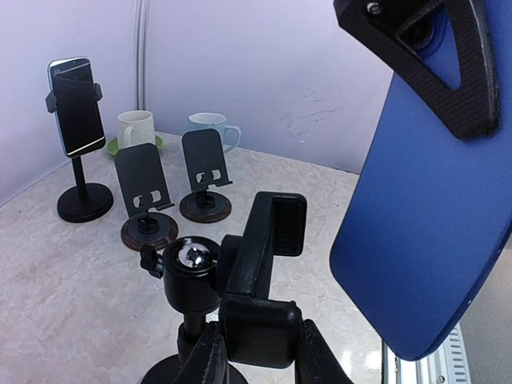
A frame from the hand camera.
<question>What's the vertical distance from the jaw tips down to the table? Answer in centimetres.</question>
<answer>20.3 cm</answer>
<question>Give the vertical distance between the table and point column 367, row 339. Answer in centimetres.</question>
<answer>0.0 cm</answer>
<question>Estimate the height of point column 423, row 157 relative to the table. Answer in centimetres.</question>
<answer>26.7 cm</answer>
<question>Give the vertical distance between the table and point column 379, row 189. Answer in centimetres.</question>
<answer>24.5 cm</answer>
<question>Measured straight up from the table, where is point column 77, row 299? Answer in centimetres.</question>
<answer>0.0 cm</answer>
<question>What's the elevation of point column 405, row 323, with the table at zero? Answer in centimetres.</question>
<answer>21.7 cm</answer>
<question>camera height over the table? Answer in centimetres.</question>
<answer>29.5 cm</answer>
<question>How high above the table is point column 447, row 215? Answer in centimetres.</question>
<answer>25.6 cm</answer>
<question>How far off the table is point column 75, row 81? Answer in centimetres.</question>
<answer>23.3 cm</answer>
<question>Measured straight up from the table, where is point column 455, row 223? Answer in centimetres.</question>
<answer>25.6 cm</answer>
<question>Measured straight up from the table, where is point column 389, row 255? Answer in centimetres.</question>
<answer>22.9 cm</answer>
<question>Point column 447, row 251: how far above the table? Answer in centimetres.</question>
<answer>24.7 cm</answer>
